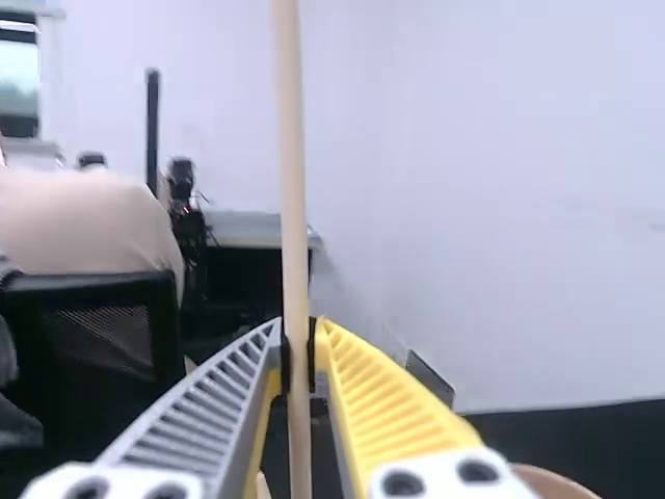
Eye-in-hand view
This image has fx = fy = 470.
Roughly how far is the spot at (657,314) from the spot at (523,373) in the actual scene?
approx. 34.6 centimetres
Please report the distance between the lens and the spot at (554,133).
approx. 93.9 centimetres
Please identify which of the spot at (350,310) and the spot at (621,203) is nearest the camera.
the spot at (621,203)
